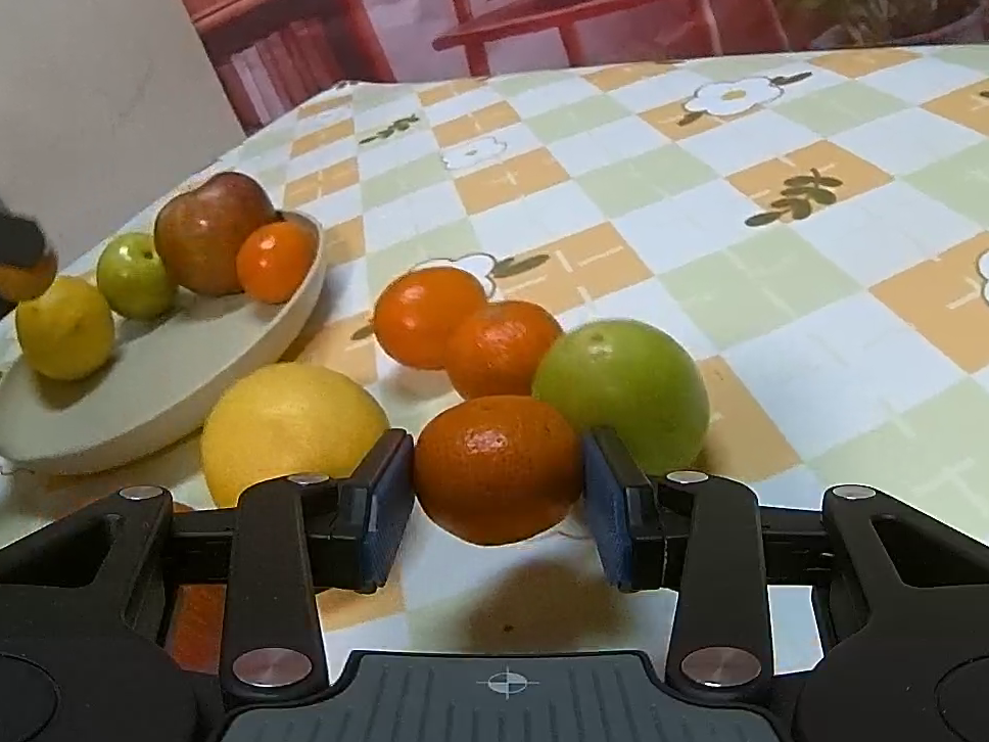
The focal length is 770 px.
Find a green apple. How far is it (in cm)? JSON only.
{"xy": [622, 380], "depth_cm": 17.8}
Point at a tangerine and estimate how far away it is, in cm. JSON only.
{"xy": [498, 468], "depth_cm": 13.4}
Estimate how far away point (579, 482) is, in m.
0.140
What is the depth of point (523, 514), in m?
0.134
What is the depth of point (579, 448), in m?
0.143
